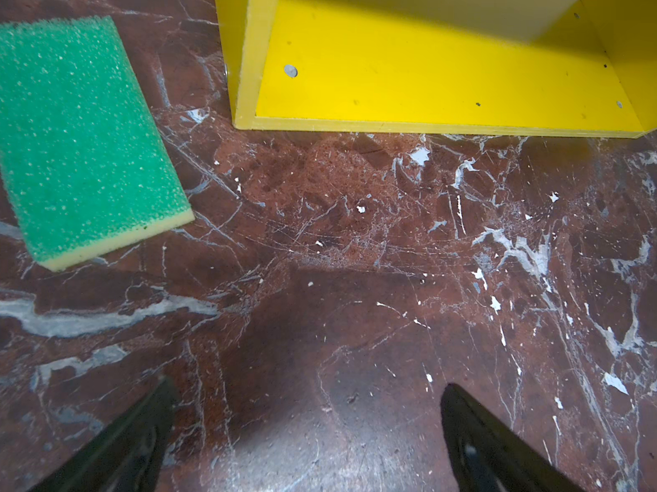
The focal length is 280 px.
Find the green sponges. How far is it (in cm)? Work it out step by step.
Pixel: (73, 136)
Edge pixels: (32, 23), (117, 248)
Apparent span = sqrt((117 - 32)**2 + (248 - 23)**2) = 241 px
Real span ~ 11.5 cm
Distance from the camera = focal length * real span / apparent span = 280 * 11.5 / 241 = 13.4 cm
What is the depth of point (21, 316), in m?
0.128
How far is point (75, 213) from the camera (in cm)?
12.8
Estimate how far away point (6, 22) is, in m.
0.159
